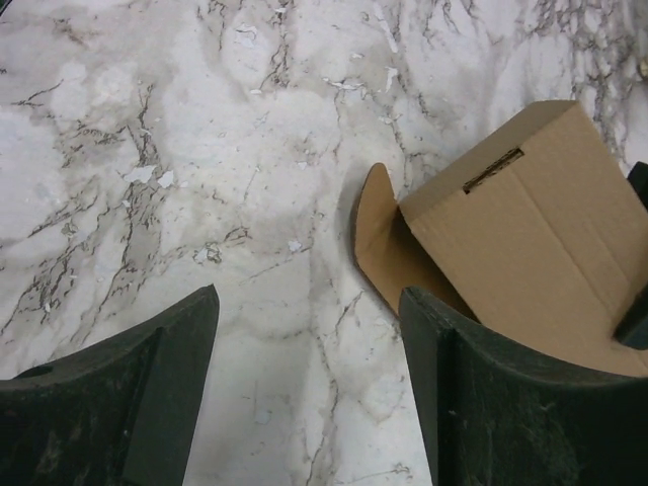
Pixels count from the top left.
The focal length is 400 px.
How should I move, left or right, to get my gripper in line with the cardboard seen at (532, 223)? Answer: right
how much further does the gripper need to advance to be level with the cardboard seen at (532, 223)
I need it in cm. Answer: approx. 4.1 cm
